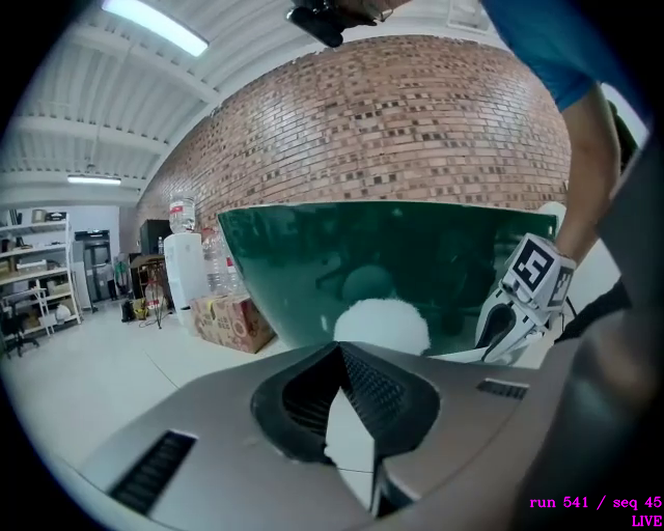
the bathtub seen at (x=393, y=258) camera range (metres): 0.266
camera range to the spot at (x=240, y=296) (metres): 0.814
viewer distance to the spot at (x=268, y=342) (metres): 0.832
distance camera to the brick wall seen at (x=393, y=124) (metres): 0.787
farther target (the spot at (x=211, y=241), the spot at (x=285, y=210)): spot at (x=211, y=241)
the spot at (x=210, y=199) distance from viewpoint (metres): 1.252
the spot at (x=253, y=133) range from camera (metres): 1.045
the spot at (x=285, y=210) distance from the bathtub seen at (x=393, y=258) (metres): 0.213
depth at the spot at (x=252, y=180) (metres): 1.093
